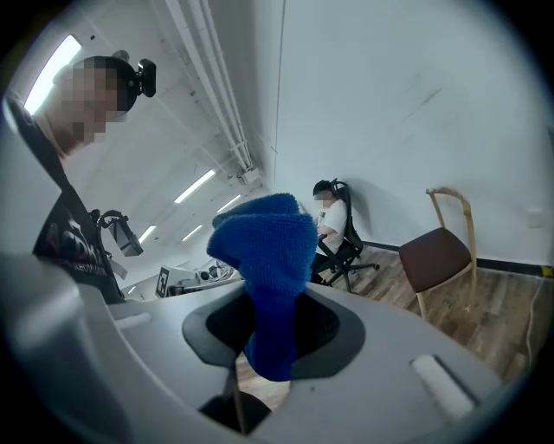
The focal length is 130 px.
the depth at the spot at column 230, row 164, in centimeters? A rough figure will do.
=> 393 cm
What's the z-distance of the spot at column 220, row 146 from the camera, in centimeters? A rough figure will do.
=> 313 cm
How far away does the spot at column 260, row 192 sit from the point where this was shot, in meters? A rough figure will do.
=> 5.49 m
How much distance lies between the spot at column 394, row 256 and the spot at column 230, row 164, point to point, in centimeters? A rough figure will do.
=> 451 cm
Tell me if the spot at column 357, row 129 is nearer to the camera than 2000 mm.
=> yes
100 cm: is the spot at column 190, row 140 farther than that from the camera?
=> yes
